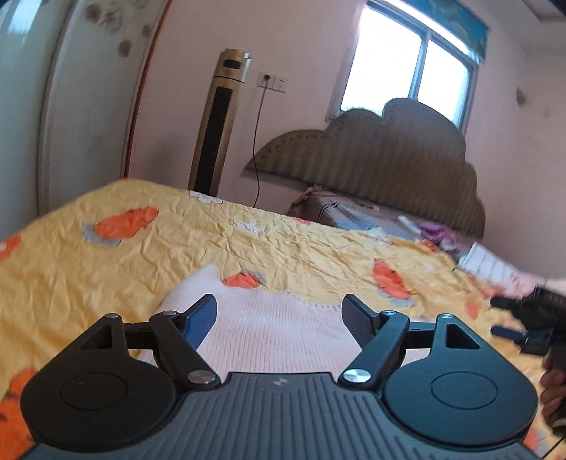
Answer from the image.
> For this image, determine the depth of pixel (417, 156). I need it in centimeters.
Estimated at 155.0 cm.
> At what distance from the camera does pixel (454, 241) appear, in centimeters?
120.3 cm.
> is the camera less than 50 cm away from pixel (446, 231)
no
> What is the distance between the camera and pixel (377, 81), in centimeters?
Close to 141.9 cm.
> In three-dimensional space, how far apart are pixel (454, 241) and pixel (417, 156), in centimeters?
66.0 cm
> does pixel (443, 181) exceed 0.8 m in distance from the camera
yes
